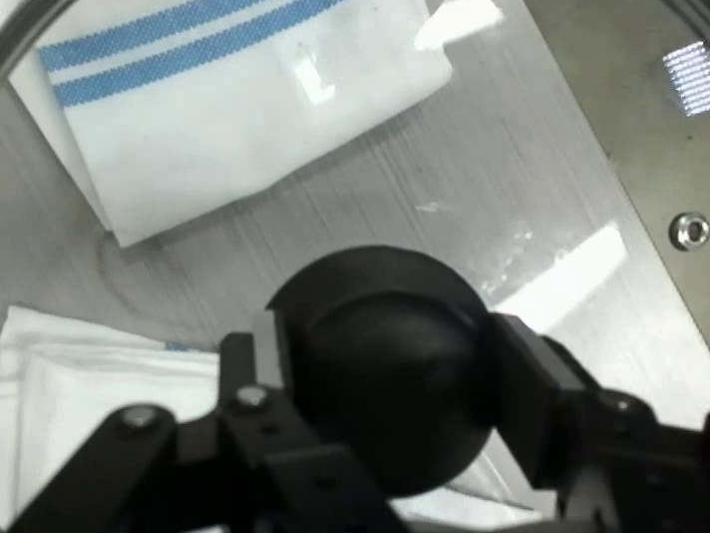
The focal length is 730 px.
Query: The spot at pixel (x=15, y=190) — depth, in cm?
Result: 29.4 centimetres.
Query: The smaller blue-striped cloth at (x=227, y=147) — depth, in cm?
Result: 29.1 centimetres.
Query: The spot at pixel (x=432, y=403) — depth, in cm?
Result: 15.4 centimetres.
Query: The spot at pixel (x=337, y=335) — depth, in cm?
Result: 15.3 centimetres.
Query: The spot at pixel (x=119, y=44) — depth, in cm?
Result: 27.8 centimetres.
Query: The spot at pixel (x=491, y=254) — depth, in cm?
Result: 32.0 centimetres.
